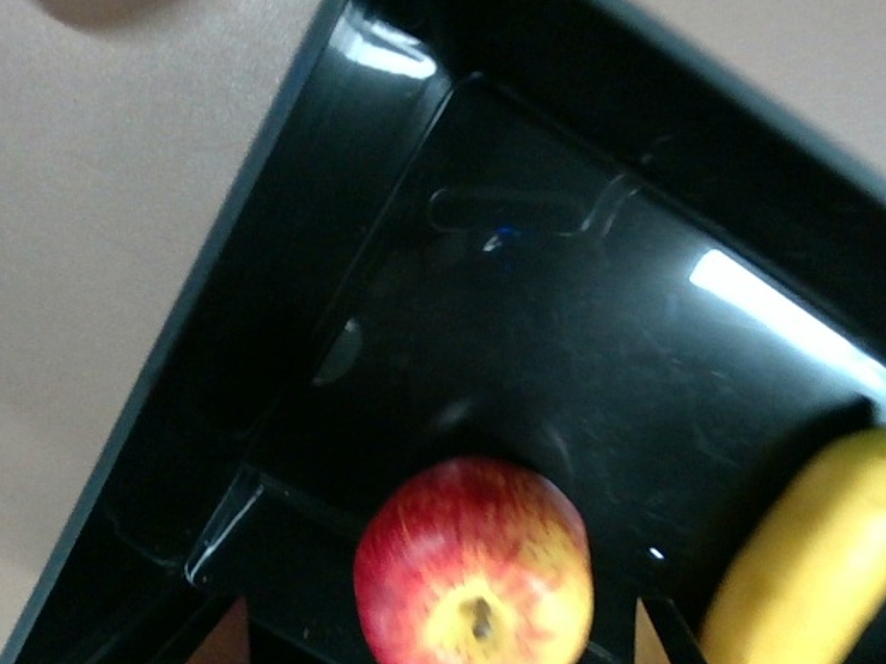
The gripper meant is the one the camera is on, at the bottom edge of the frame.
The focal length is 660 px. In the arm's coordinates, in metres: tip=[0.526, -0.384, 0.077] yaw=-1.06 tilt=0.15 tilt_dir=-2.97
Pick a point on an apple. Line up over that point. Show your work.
Apple: at (472, 567)
Spot straight below the gripper: (448, 596)
Error right in the picture ≈ 0.006 m
Error up in the picture ≈ 0.009 m
Picture right, in the arm's axes = (cos(yaw), sin(yaw)) = (cos(-1.06), sin(-1.06)) = (0.489, -0.872)
Picture up, in the arm's axes = (-sin(yaw), cos(yaw)) = (0.872, 0.489)
Move = error right · picture right + error up · picture up = 0.006 · (0.489, -0.872) + 0.009 · (0.872, 0.489) = (0.011, -0.001) m
Goal = tip + move = (0.526, -0.384) + (0.011, -0.001) = (0.537, -0.385) m
Distance to move = √(0.011² + (-0.001)²) = 0.011 m
Lined up before the move (within 0.02 m)? 0.011 < 0.02, so yes
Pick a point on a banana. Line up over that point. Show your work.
Banana: at (847, 528)
Spot straight below the gripper: (448, 596)
Error right in the picture ≈ 0.122 m
Error up in the picture ≈ 0.005 m
Picture right, in the arm's axes = (cos(yaw), sin(yaw)) = (cos(-1.06), sin(-1.06)) = (0.489, -0.872)
Picture up, in the arm's axes = (-sin(yaw), cos(yaw)) = (0.872, 0.489)
Move = error right · picture right + error up · picture up = 0.122 · (0.489, -0.872) + 0.005 · (0.872, 0.489) = (0.064, -0.104) m
Goal = tip + move = (0.526, -0.384) + (0.064, -0.104) = (0.590, -0.488) m
Distance to move = √(0.064² + (-0.104)²) = 0.122 m
Lined up before the move (within 0.02 m)? 0.122 ≥ 0.02, so no
